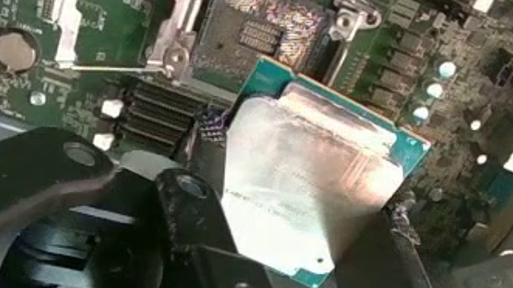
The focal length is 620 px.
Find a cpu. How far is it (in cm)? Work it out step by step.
Pixel: (310, 175)
Edges: (225, 138), (367, 214)
Size in pixels = √((367 − 225)² + (214 − 138)²) = 161 px
True size ≈ 3.9 cm
Depth = focal length × true size / size in pixels = 620 × 3.9 / 161 = 15.0 cm
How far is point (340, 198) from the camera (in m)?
0.147
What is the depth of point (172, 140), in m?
0.341
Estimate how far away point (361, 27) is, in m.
0.301
